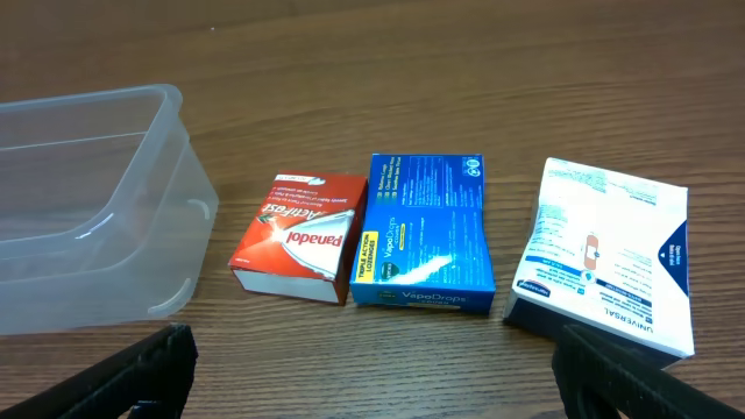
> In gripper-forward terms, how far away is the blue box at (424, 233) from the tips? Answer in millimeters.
131 millimeters
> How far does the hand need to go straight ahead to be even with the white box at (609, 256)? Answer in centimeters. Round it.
10 centimeters
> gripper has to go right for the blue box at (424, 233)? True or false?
true
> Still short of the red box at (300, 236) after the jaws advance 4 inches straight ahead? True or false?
true
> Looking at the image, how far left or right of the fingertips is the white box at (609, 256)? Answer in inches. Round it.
5 inches to the right
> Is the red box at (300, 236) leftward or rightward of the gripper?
left
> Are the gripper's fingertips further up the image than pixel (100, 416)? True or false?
true
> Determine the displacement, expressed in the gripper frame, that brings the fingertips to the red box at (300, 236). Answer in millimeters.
44 millimeters to the left, 44 millimeters down, 137 millimeters forward
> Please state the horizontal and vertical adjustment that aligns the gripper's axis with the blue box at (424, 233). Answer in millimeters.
33 millimeters to the right, 38 millimeters down
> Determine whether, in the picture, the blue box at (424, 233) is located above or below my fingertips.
above
